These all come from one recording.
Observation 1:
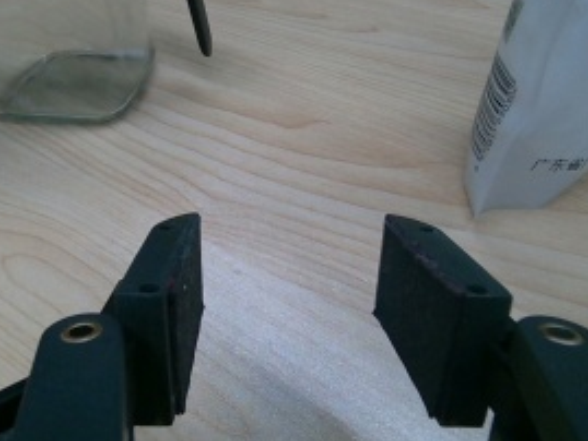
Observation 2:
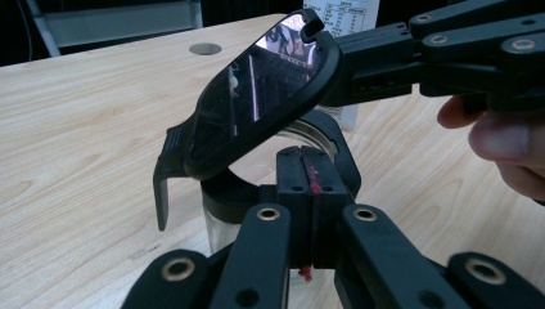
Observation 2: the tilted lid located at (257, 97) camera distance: 105 millimeters
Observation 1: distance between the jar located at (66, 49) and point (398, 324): 176 millimeters
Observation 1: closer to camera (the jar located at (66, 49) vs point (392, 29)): the jar located at (66, 49)
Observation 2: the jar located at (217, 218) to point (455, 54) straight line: 98 millimeters
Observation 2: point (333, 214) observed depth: 78 millimeters
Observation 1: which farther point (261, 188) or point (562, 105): point (261, 188)
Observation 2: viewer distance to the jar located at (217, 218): 102 millimeters
